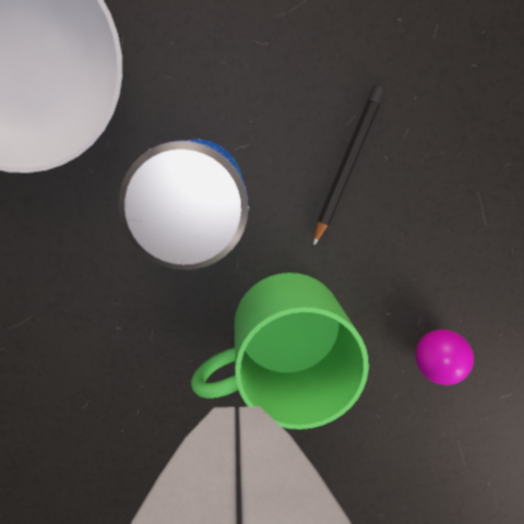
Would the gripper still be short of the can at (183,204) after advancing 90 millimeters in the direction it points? Yes.
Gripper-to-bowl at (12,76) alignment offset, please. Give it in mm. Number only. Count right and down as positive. -151, -101
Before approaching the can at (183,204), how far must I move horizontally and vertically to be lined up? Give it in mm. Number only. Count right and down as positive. -25, -32
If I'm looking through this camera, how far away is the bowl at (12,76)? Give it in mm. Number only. 332
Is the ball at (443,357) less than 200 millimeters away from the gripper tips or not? No.
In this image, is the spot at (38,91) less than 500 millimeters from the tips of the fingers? Yes.
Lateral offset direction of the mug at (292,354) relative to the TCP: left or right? right
